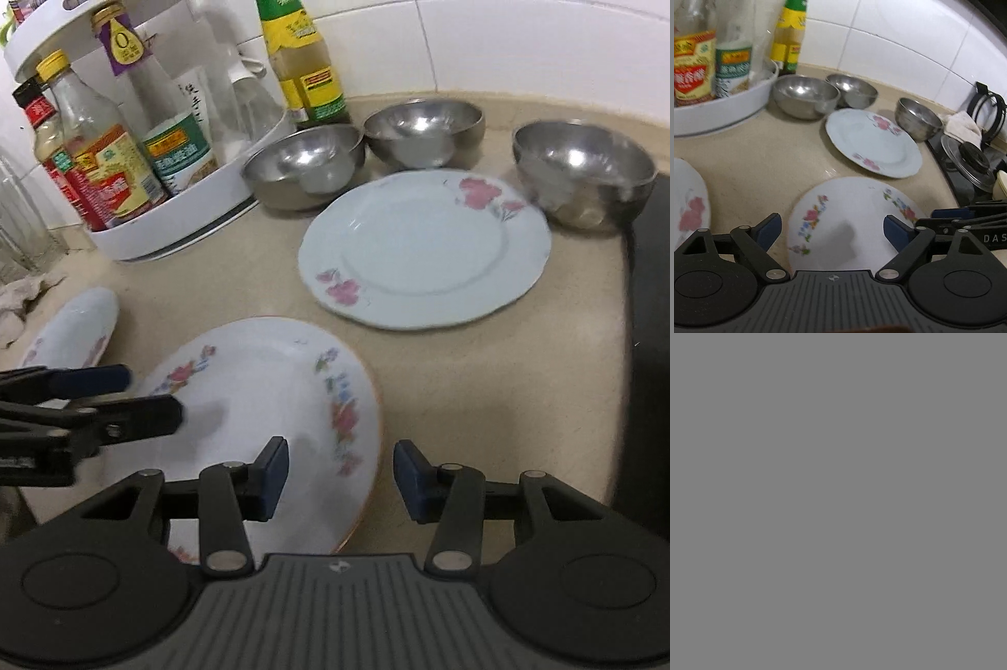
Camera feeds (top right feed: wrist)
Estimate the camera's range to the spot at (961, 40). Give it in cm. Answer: 38.8 centimetres
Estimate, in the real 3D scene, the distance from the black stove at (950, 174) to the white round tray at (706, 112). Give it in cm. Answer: 41.8 centimetres
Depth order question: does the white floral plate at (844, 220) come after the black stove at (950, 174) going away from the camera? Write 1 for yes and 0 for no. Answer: 0
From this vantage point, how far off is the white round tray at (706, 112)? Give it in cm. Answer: 19.8 centimetres
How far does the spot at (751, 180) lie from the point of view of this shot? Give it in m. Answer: 0.203 metres
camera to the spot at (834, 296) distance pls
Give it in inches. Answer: 1.8 inches
